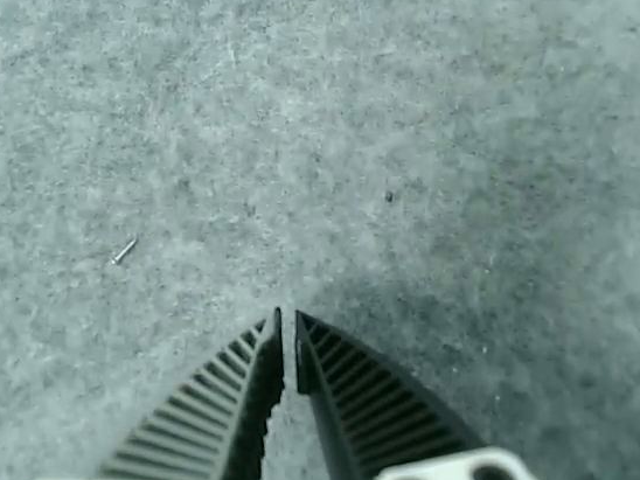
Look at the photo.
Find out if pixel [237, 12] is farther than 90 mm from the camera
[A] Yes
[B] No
[A] Yes
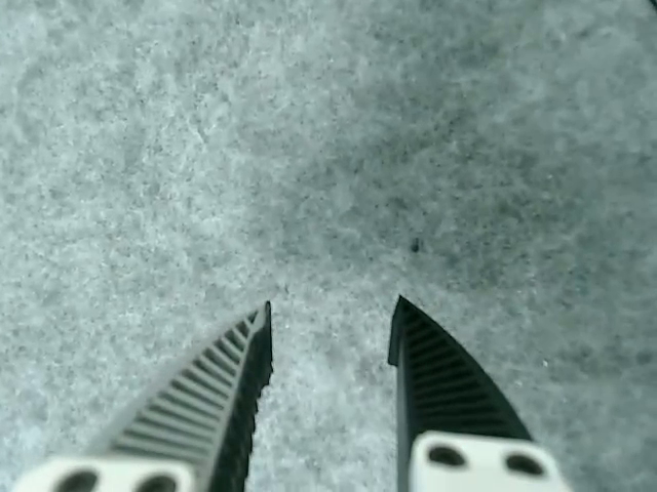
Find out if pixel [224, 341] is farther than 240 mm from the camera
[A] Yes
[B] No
[B] No
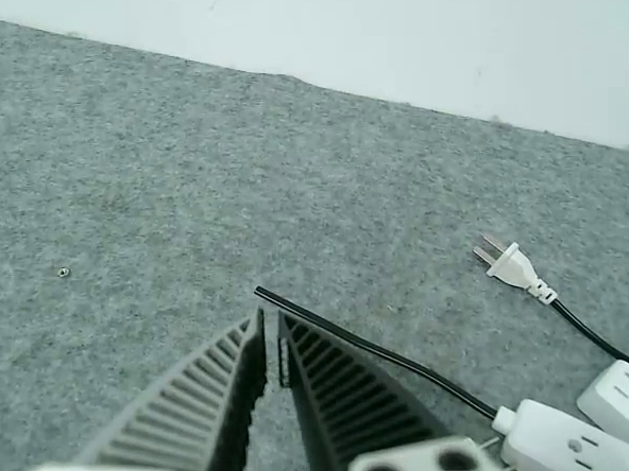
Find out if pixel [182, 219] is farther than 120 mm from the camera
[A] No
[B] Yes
[B] Yes
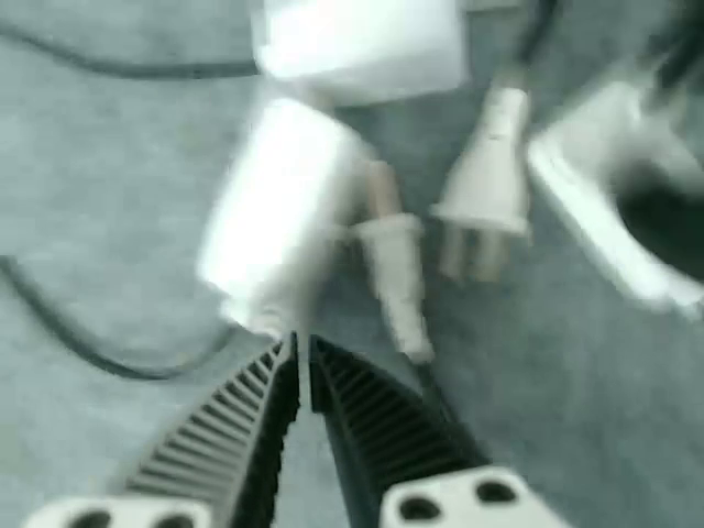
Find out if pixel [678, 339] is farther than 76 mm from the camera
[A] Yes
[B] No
[A] Yes
